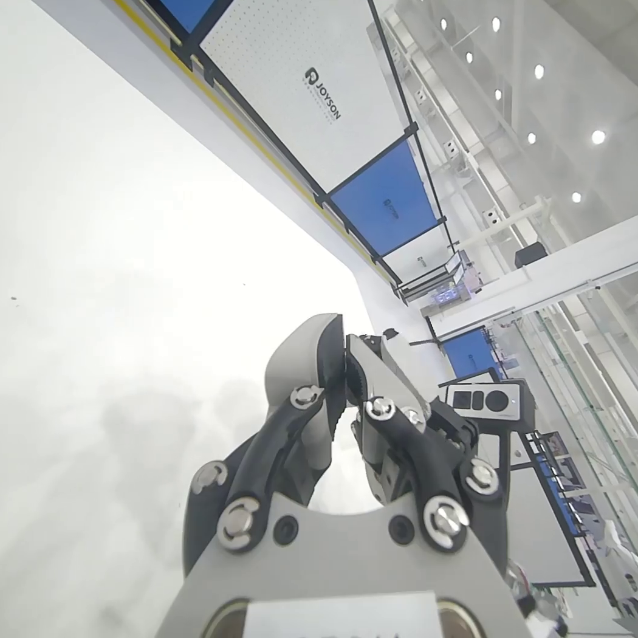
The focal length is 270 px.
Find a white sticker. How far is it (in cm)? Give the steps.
Location: (392, 614)
Edge pixels: (246, 614), (438, 614)
Size in pixels = 438 - 246 = 192 px
Physical size ≈ 3.4 cm
Depth = focal length × physical size / size in pixels = 270 × 3.4 / 192 = 4.8 cm
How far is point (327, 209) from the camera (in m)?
2.801
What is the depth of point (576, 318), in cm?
450.5
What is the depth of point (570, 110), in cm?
342.1
